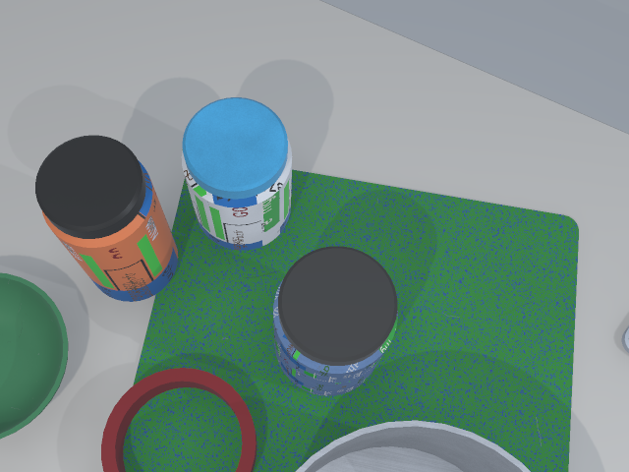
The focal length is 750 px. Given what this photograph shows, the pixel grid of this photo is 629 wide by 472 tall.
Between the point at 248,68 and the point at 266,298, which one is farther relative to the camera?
the point at 248,68

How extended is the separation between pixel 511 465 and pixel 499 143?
0.257 m

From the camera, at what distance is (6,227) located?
0.526m

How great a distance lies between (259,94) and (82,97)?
133mm

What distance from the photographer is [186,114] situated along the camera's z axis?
0.563 meters

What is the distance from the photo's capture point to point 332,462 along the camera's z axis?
1.554 ft

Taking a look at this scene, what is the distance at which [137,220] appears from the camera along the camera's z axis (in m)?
0.406

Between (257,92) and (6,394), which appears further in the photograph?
(257,92)

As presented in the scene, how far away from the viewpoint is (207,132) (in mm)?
441

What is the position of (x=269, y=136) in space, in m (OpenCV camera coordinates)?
(-0.026, -0.058, 0.442)

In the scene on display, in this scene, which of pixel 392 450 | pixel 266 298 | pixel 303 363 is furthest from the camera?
pixel 266 298

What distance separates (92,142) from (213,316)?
0.514 ft

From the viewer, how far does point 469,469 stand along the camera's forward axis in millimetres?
460

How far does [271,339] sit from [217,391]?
0.182 ft

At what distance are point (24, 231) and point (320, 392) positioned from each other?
0.772ft

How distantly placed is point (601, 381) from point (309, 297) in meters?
0.229

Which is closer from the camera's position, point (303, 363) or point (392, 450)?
point (303, 363)

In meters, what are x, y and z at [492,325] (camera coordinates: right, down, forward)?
(0.121, 0.061, 0.513)

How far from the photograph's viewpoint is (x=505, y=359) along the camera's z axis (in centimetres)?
50.5

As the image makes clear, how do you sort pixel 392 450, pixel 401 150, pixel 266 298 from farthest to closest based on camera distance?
pixel 401 150
pixel 266 298
pixel 392 450

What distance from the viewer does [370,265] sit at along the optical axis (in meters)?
0.412

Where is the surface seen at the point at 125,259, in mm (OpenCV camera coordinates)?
(-107, 13, 428)

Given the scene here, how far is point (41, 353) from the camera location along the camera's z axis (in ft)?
1.614
